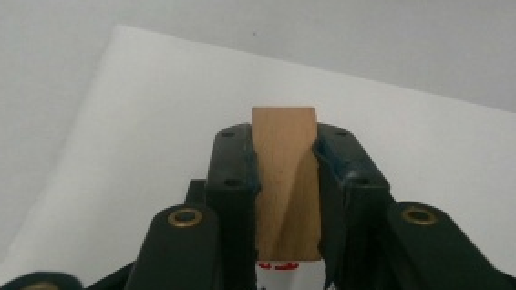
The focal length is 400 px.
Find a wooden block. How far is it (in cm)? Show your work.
Location: (283, 124)
Endpoints: (283, 109), (289, 260)
Apparent size = sqrt((289 - 283)^2 + (260 - 109)^2) = 151 px
True size: about 3.9 cm
Distance from the camera = focal length * true size / apparent size = 400 * 3.9 / 151 = 10.3 cm
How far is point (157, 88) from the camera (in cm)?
13.7
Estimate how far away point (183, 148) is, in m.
0.132
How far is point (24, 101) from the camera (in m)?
0.136
